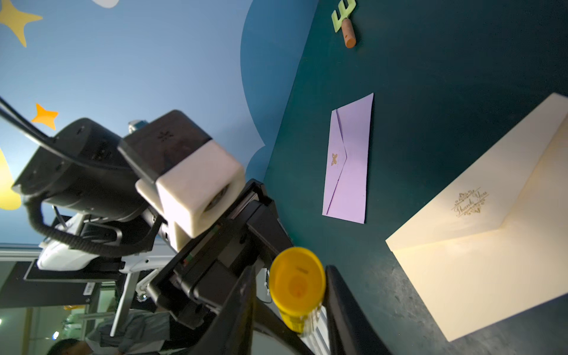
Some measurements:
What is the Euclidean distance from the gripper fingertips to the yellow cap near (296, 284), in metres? 0.005
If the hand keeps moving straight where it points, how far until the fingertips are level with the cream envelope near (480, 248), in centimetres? 8.5
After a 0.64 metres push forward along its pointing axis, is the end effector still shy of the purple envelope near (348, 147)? no
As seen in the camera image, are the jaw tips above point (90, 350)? yes
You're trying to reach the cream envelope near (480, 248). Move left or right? right
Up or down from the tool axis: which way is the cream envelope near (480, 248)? down
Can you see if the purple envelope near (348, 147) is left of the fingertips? no
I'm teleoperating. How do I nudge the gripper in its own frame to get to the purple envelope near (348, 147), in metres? 0.119 right, 0.057 down and 0.307 forward
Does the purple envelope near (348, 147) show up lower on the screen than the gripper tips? no
